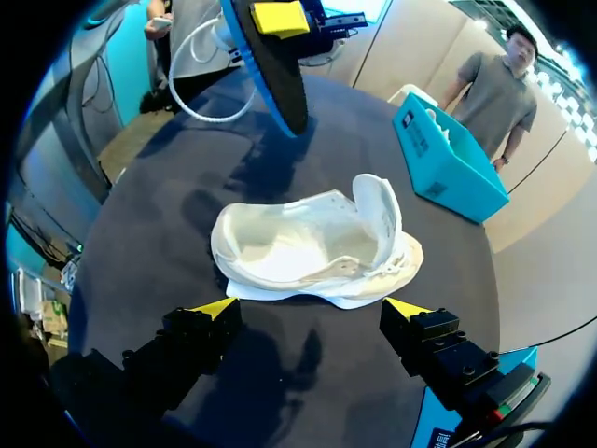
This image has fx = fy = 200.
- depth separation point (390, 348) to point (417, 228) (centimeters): 12.4
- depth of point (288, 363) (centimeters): 20.2
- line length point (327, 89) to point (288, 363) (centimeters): 80.6
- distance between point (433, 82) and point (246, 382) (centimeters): 226.2
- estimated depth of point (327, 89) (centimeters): 60.1
